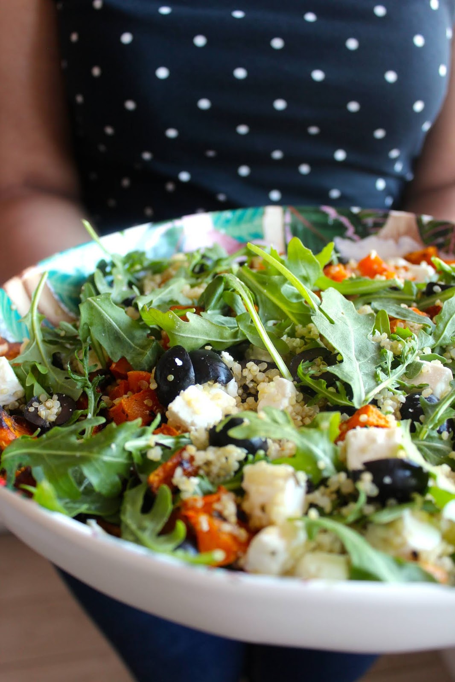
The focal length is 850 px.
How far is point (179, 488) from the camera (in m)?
0.24
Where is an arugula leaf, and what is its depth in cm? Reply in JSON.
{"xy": [370, 557], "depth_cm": 21.3}
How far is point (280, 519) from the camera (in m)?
0.23
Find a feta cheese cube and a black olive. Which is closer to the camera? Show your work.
Feta cheese cube: pixel (200, 407), depth ≈ 26.3 cm
Black olive: pixel (395, 479), depth ≈ 23.2 cm
Compare the depths: 23.2 < 26.3
Closer: black olive
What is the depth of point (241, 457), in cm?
24.7
